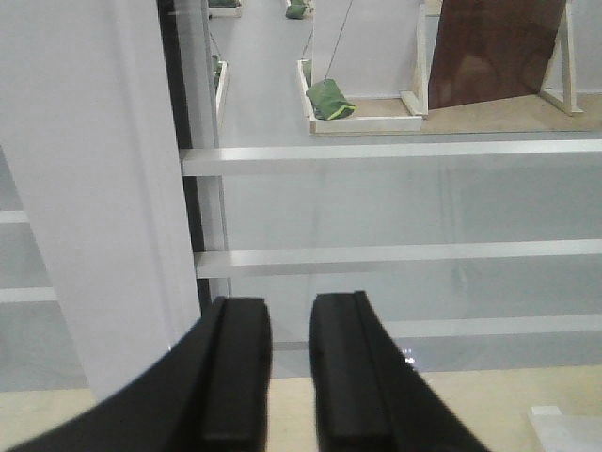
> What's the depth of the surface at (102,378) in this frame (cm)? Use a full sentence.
The surface at (102,378) appears at a camera distance of 29.7 centimeters.
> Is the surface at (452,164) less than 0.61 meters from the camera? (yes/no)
Yes.
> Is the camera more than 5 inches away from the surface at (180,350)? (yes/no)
No.
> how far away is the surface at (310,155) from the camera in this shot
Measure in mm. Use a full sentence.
The estimated depth of the surface at (310,155) from the camera is 300 millimeters.
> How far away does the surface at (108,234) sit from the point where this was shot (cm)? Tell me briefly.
The depth of the surface at (108,234) is 26.2 centimeters.
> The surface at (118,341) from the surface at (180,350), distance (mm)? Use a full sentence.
The vector from the surface at (118,341) to the surface at (180,350) has a length of 223 millimeters.
